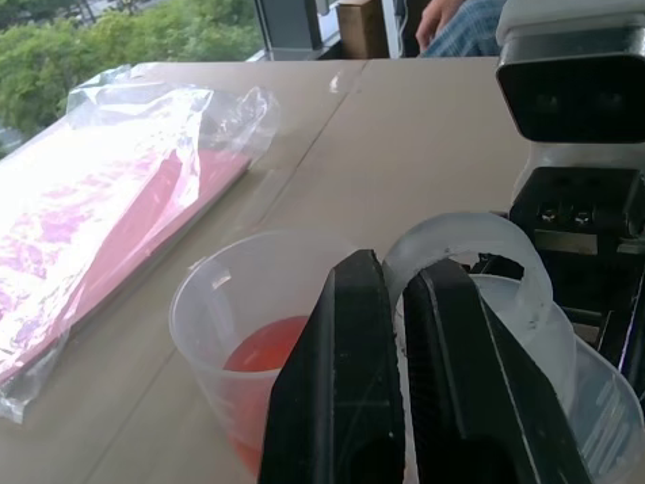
- How far back from the lens is pixel (508, 391) in cm?
= 6.2
- In this picture, how far from the camera is pixel (569, 34) in cm?
= 14.8
- Roughly how far is pixel (569, 34) from pixel (583, 27) in the actual scene in cm?
= 0.4
- From where the camera is, is pixel (187, 162) the more distant one compared to pixel (583, 27)? True or false?
= true
- What's the camera depth reading for pixel (460, 307) in cm?
= 7.4
- What's the distance to pixel (415, 284) from the camera position in cm?
= 8.2
- How far off is pixel (424, 27) from whoever took this picture in cm?
= 91.8
